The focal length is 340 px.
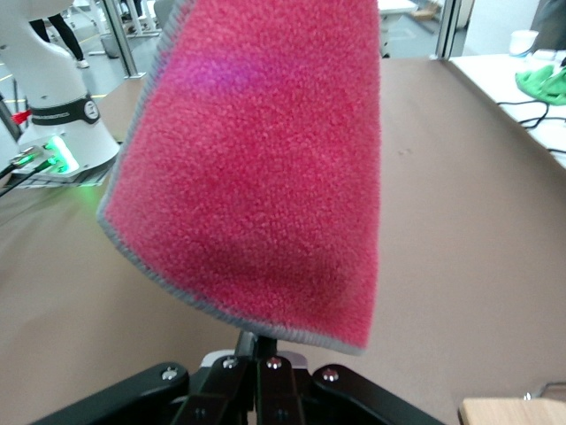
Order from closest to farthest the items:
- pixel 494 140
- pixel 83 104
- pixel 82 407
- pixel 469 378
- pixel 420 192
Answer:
pixel 82 407
pixel 469 378
pixel 420 192
pixel 83 104
pixel 494 140

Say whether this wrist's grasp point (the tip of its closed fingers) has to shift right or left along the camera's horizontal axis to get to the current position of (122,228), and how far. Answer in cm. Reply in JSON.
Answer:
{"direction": "left", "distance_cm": 4.2}

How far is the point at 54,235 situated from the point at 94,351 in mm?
275

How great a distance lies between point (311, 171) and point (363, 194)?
0.069 feet

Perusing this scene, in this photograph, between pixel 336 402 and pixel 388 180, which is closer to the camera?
pixel 336 402

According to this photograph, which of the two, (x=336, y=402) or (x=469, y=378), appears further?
(x=469, y=378)

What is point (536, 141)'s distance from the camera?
2.353ft

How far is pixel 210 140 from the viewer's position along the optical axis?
109mm

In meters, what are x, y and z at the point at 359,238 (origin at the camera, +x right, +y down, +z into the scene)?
(0.026, 0.009, 0.120)

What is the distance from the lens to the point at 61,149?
0.691 m

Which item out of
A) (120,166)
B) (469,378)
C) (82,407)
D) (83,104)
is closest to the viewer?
(82,407)

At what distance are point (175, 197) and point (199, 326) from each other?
0.356 metres

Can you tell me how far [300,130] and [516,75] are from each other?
1.198 m

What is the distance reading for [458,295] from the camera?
0.434 meters

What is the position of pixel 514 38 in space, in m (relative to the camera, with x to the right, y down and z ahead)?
(0.801, -0.613, 1.186)

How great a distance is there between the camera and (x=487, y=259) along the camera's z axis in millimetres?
475

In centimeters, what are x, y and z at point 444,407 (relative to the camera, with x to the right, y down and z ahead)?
(15.7, 19.1, 33.4)

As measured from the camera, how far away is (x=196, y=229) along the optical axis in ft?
0.356

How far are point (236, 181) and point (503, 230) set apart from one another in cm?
53.8

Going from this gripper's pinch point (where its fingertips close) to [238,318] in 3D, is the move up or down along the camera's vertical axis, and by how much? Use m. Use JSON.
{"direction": "up", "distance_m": 0.026}

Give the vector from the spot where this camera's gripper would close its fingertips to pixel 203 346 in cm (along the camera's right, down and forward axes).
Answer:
(-8.5, 9.7, 23.9)

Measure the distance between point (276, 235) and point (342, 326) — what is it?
1.64 inches

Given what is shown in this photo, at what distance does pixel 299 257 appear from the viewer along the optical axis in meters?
0.113

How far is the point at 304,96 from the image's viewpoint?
0.372 feet

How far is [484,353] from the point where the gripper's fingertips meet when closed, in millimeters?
324

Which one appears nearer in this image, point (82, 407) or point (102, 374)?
point (82, 407)

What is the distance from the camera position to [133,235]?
10.9 cm
